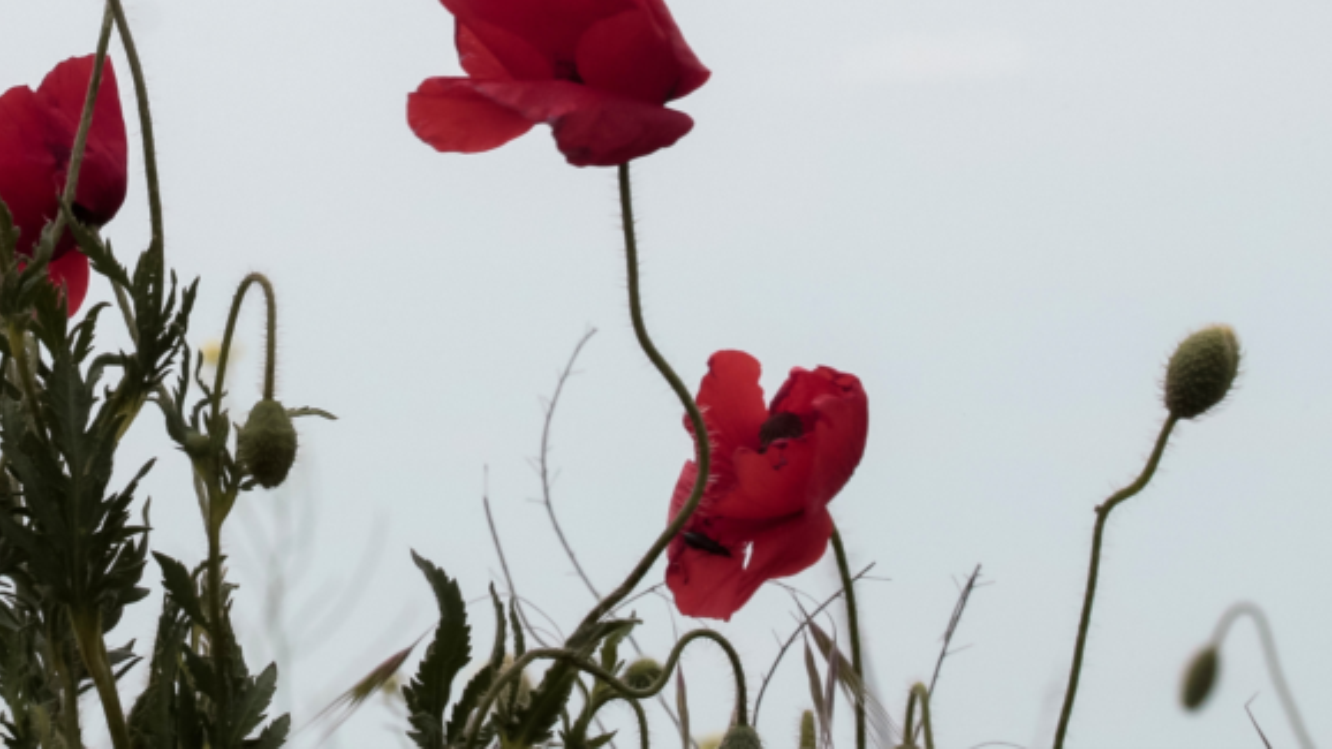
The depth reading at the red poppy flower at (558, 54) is 81.2 cm.
